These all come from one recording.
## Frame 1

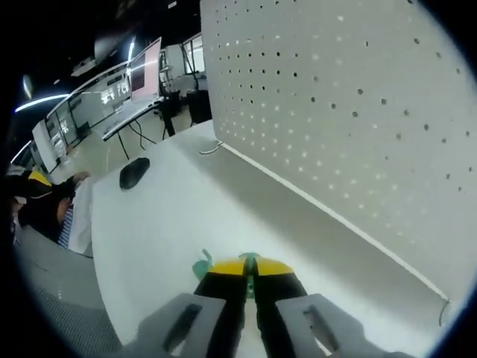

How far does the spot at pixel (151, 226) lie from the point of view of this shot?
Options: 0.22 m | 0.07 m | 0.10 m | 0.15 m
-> 0.22 m
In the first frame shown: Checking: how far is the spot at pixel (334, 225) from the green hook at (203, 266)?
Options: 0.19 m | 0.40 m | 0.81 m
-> 0.19 m
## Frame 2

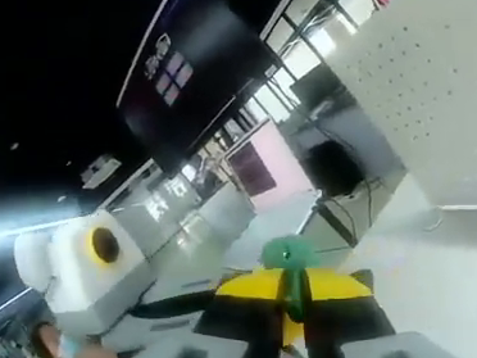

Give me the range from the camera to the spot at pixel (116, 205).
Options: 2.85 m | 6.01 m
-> 6.01 m
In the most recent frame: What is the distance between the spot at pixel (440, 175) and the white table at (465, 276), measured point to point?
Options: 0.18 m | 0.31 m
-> 0.18 m
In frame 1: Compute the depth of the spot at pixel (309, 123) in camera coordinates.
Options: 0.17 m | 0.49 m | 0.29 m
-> 0.17 m
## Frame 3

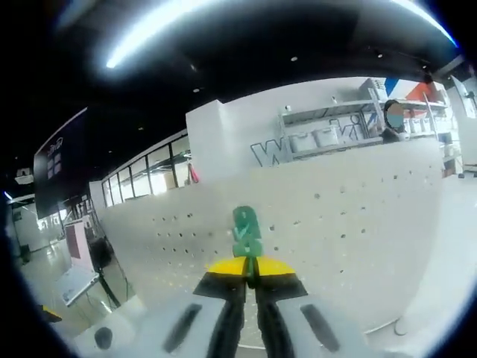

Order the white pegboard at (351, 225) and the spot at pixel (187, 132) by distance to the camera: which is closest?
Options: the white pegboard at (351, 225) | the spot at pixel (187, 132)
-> the white pegboard at (351, 225)
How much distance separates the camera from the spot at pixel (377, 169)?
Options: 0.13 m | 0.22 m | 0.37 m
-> 0.13 m
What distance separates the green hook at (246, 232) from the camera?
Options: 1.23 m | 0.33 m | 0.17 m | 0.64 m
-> 0.17 m
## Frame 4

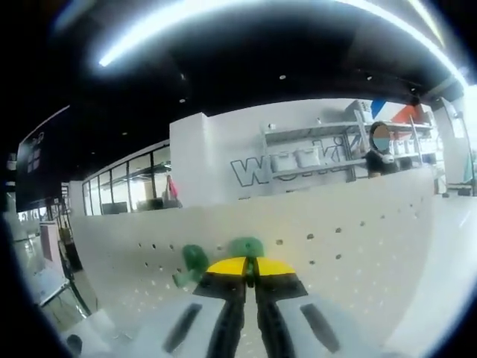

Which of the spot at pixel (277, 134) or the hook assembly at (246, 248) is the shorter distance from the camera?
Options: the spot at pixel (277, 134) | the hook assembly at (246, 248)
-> the hook assembly at (246, 248)
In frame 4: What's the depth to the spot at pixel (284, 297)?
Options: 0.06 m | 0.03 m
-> 0.06 m
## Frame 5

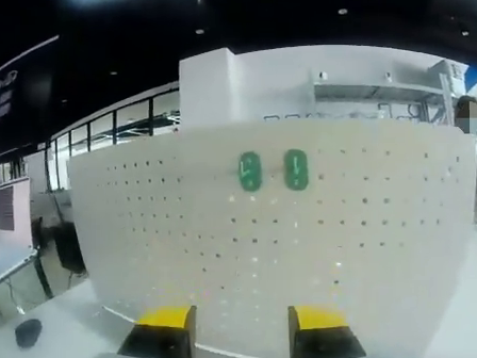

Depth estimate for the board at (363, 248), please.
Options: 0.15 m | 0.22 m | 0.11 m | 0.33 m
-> 0.22 m
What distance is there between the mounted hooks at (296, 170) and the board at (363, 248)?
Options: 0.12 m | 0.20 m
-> 0.12 m
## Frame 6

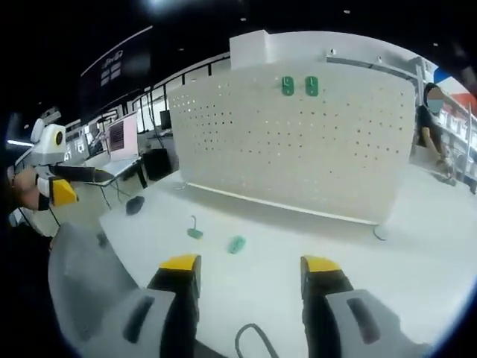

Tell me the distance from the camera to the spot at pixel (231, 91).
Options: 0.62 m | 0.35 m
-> 0.35 m
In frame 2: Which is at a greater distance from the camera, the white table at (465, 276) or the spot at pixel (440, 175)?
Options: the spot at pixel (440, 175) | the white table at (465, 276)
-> the spot at pixel (440, 175)
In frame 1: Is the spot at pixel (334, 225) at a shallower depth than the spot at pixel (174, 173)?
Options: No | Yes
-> Yes
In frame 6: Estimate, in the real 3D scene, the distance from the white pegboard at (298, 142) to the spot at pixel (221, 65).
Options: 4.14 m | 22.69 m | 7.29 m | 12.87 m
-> 4.14 m
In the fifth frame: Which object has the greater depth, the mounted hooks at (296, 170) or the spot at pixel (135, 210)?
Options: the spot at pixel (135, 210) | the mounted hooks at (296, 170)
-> the spot at pixel (135, 210)
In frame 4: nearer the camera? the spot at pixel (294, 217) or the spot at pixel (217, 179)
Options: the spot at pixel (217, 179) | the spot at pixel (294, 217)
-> the spot at pixel (294, 217)
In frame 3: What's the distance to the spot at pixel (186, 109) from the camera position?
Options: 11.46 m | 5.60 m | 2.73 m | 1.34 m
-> 2.73 m
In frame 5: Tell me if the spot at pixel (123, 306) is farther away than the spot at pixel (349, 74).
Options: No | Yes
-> No
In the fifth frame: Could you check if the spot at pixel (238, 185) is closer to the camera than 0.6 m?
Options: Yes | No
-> Yes
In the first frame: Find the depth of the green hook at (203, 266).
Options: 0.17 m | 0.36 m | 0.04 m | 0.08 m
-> 0.17 m
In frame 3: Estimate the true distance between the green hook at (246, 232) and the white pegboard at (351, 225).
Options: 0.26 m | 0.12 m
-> 0.12 m
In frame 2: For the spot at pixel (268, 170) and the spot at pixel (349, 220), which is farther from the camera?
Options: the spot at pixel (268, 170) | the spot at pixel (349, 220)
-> the spot at pixel (349, 220)
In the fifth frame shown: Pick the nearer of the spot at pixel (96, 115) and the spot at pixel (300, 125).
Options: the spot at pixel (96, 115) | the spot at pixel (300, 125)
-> the spot at pixel (300, 125)
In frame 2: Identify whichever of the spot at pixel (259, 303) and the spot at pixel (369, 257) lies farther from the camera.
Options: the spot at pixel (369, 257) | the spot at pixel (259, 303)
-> the spot at pixel (369, 257)
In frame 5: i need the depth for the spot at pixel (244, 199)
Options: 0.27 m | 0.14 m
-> 0.27 m
